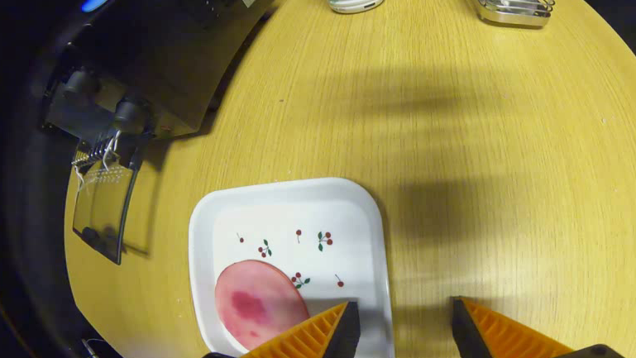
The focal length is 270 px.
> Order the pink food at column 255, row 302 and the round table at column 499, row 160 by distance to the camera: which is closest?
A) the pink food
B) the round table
B
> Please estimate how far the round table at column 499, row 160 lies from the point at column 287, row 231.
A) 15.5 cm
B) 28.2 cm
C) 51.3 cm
A
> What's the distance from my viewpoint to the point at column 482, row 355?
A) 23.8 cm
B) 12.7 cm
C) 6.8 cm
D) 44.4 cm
C
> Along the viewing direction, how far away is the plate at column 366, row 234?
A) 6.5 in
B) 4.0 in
A
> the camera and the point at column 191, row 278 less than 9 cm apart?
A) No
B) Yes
A
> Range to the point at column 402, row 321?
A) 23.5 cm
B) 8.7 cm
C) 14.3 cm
C
